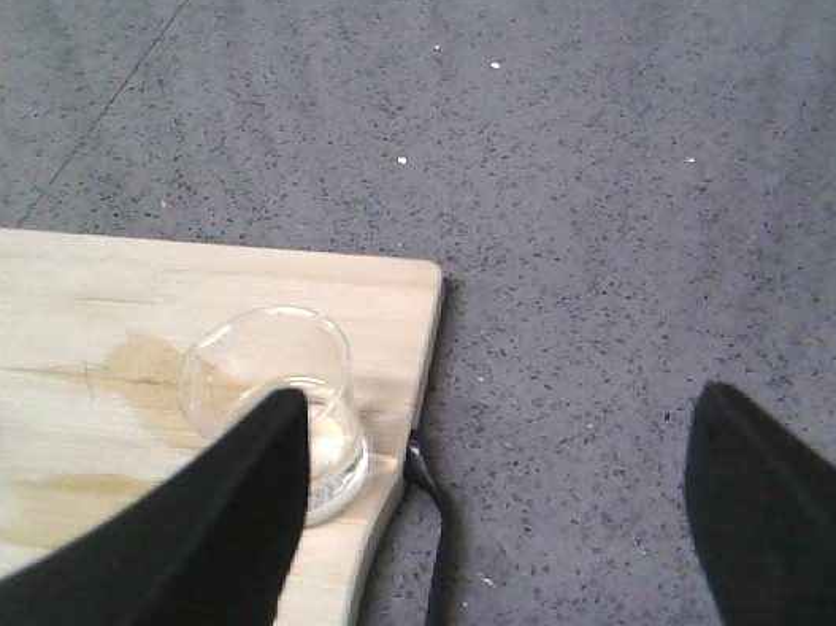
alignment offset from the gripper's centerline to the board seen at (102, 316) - 17 cm left; 7 cm down
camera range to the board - 32 cm
